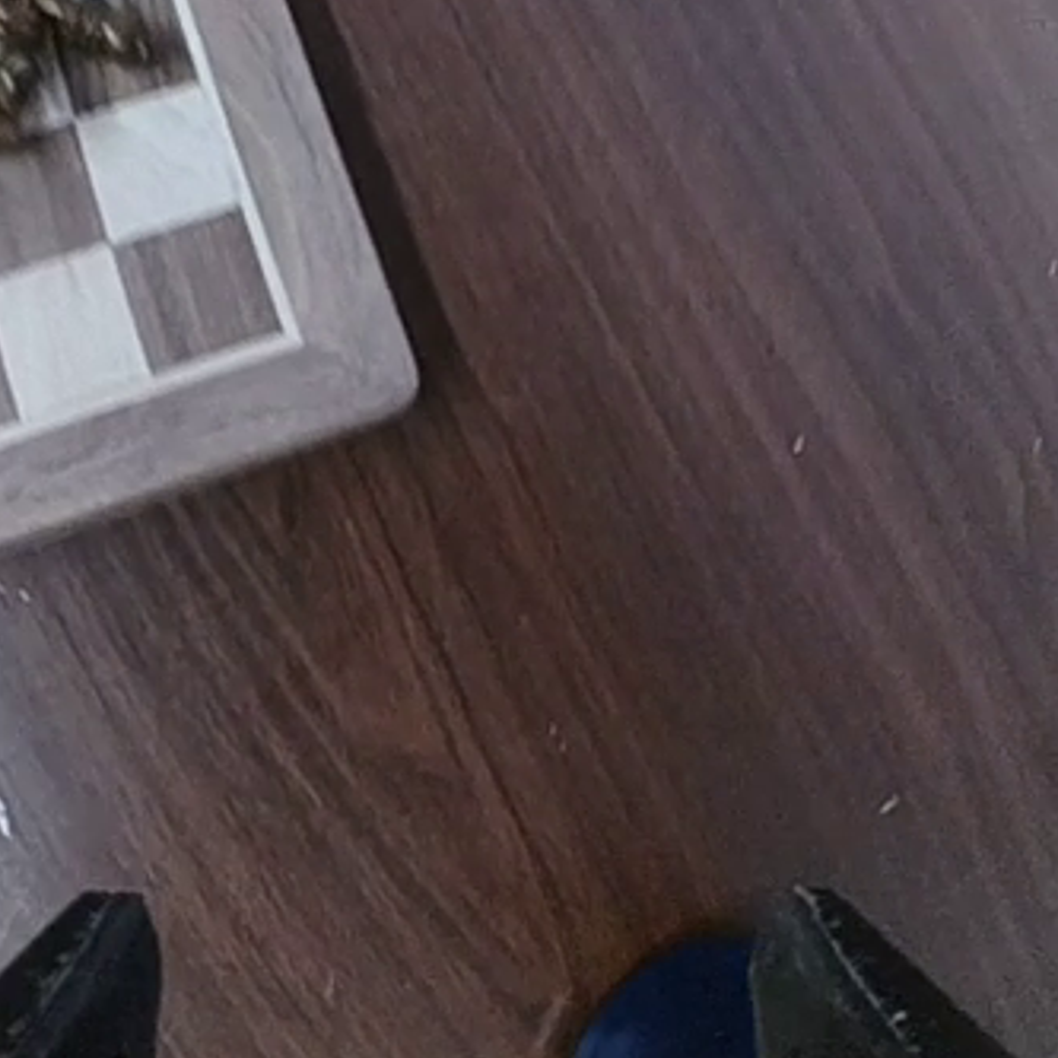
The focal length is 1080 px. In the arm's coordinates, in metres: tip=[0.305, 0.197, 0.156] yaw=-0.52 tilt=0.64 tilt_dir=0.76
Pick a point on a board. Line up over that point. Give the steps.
Board: pixel (46, 462)
Spot straight below the gripper: (317, 747)
Offset right in the picture ≈ -0.059 m
Offset up in the picture ≈ 0.062 m
Picture right, in the arm's axes = (cos(yaw), sin(yaw)) = (cos(-0.52), sin(-0.52)) = (0.868, -0.497)
Picture up, in the arm's axes = (-sin(yaw), cos(yaw)) = (0.497, 0.868)
Move = offset right × picture right + offset up × picture up = -0.059 × (0.868, -0.497) + 0.062 × (0.497, 0.868) = (-0.020, 0.083) m
Goal = tip + move = (0.305, 0.197) + (-0.020, 0.083) = (0.285, 0.280) m
Distance to move = √((-0.020)² + 0.083²) = 0.085 m
Lined up to begin with (within 0.02 m)? 0.085 ≥ 0.02, so no
